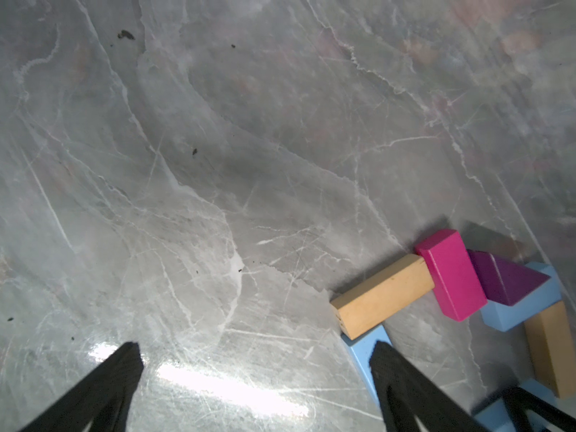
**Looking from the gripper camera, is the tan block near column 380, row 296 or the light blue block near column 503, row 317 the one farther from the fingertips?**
light blue block

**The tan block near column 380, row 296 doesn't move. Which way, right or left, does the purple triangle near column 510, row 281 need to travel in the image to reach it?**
left

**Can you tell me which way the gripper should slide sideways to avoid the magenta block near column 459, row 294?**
left

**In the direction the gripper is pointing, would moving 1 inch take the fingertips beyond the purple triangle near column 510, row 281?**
nope

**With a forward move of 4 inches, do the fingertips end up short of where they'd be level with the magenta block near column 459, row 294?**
nope

